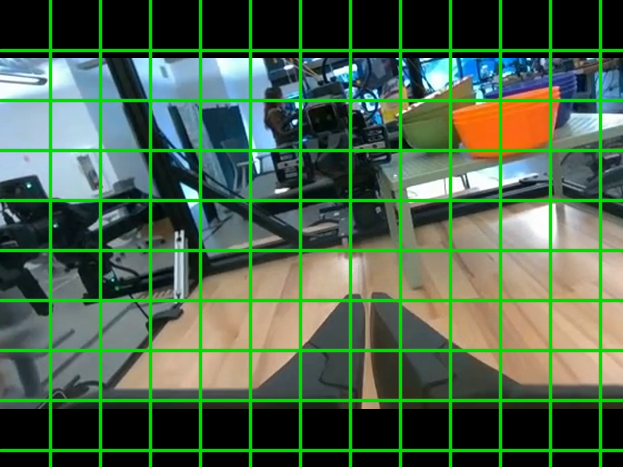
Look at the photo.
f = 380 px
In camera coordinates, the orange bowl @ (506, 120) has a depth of 42.8 centimetres.
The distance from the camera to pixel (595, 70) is 353.7 centimetres.
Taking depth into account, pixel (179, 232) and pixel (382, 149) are 43.4 centimetres apart.
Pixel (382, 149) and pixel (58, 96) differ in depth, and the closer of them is pixel (382, 149).
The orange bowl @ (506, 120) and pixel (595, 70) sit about 422.4 centimetres from each other.
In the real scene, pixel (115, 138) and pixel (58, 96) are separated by 62.9 centimetres, point to point.
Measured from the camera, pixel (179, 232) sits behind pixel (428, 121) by 23.6 centimetres.
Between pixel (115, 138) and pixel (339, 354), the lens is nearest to pixel (339, 354).
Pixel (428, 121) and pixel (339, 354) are 52.7 centimetres apart.
